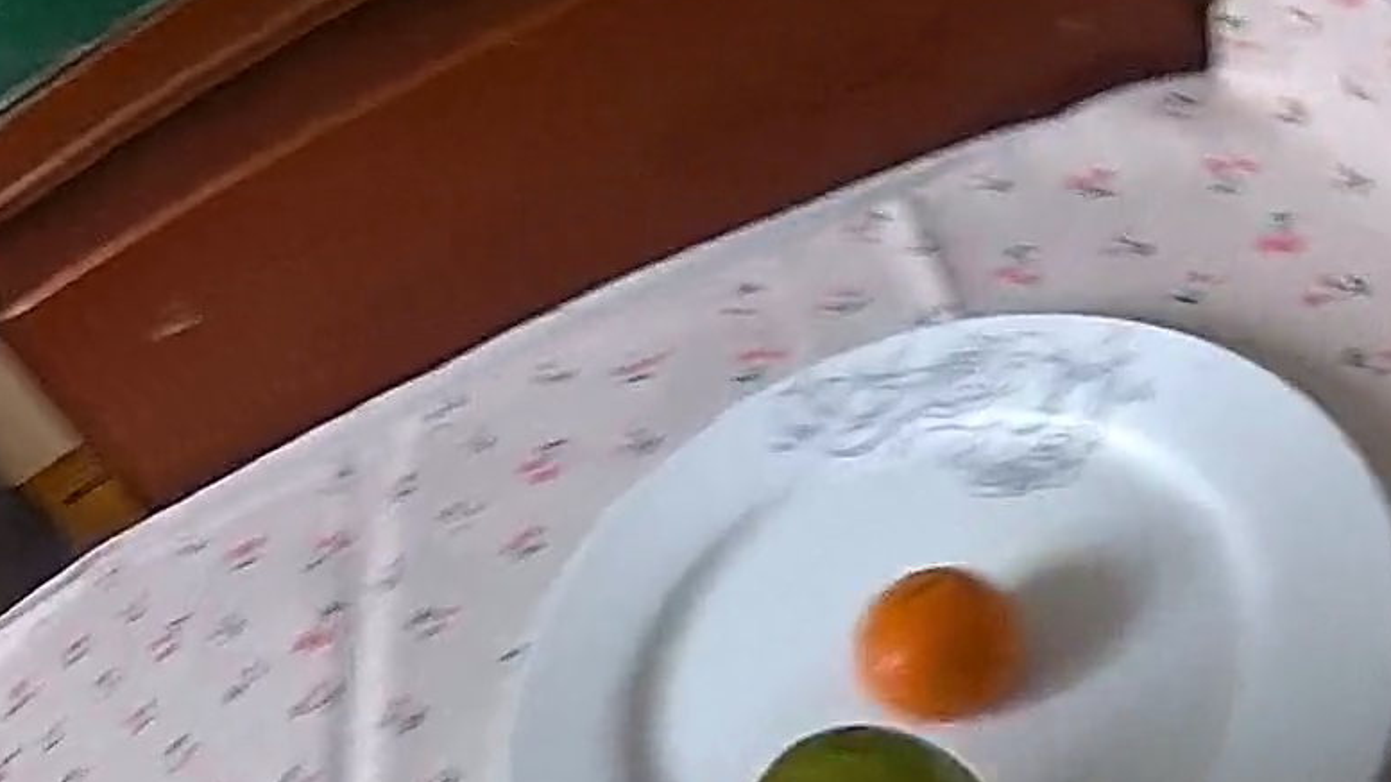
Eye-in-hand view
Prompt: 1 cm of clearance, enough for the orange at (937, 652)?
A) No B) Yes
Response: A)

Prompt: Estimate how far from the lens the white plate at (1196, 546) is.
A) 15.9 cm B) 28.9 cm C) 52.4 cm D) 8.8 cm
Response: B)

